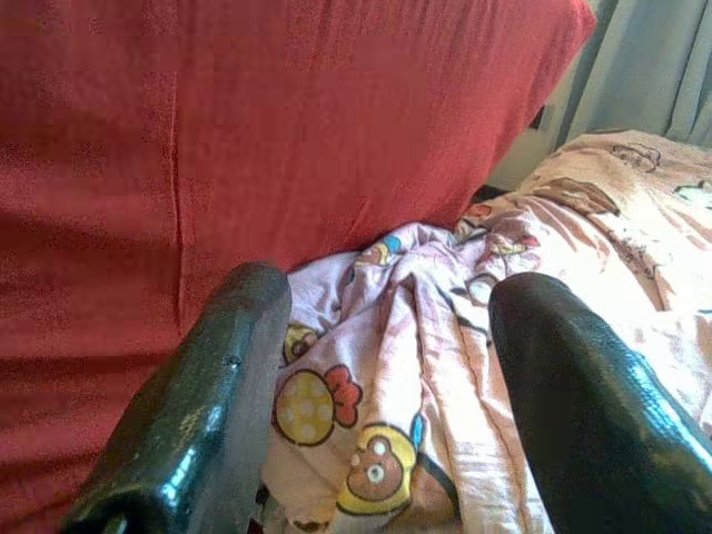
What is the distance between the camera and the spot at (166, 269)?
32.7 cm
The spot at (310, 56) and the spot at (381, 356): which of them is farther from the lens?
the spot at (381, 356)
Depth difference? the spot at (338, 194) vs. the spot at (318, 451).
6.2 cm
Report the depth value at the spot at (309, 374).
42.5 cm
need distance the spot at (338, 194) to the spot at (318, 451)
24.5 cm
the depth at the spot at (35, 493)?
35.6 cm
